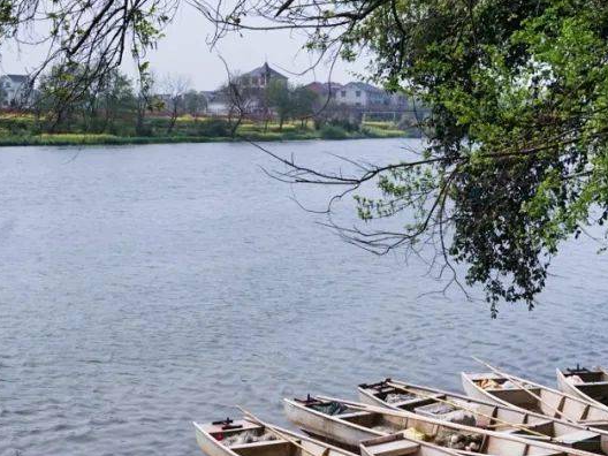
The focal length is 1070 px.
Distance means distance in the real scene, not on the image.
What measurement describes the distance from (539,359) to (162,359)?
8291 millimetres

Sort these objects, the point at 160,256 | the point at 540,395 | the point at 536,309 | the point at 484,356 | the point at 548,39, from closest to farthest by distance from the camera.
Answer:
the point at 548,39, the point at 540,395, the point at 484,356, the point at 536,309, the point at 160,256

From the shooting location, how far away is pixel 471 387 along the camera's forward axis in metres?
19.4

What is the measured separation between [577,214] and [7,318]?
18.5 meters

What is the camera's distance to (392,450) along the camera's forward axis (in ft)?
50.2

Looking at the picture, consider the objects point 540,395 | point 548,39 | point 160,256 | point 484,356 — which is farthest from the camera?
point 160,256

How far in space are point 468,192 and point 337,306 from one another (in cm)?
1551

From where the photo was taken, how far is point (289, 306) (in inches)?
1143

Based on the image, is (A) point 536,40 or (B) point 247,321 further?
(B) point 247,321

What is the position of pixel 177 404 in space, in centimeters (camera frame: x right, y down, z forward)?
(-234, 328, 1963)

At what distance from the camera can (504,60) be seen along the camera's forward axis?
1387 cm

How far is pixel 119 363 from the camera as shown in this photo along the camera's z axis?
2258 cm

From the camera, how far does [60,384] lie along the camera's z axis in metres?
20.8

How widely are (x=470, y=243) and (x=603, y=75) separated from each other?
7857 mm

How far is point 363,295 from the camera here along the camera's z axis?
102 feet

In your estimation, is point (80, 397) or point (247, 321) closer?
point (80, 397)

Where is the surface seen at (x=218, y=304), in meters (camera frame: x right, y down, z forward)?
(-2.33, 2.09, 28.96)

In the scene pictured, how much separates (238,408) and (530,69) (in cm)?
874

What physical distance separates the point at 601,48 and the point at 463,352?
13730 millimetres

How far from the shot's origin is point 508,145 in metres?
12.2

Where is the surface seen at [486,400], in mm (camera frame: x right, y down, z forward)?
(3224, 3042, 18718)

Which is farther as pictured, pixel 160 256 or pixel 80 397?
pixel 160 256

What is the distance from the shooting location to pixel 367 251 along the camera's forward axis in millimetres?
38731
